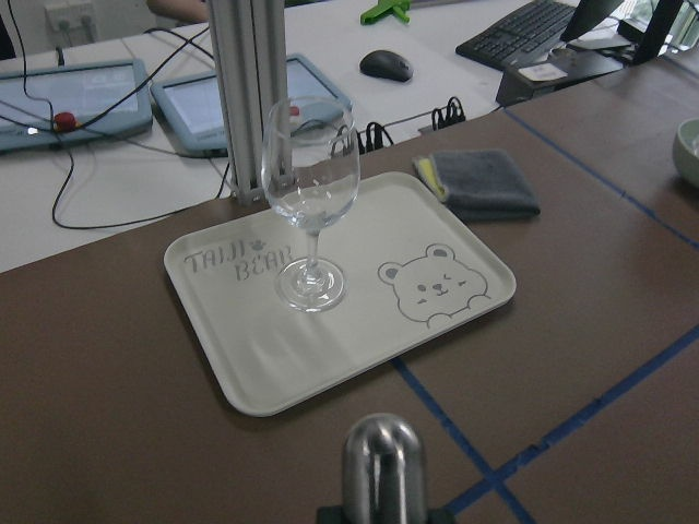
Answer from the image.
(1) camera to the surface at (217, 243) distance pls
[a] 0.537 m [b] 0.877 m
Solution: a
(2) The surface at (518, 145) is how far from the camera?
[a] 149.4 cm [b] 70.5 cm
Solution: b
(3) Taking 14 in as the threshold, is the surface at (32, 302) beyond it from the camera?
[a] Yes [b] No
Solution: a
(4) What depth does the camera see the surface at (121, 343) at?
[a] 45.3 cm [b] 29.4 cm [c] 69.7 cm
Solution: a
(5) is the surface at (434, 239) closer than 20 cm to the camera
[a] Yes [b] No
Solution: b
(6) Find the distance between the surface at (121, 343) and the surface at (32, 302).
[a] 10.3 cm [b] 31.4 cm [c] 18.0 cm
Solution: a
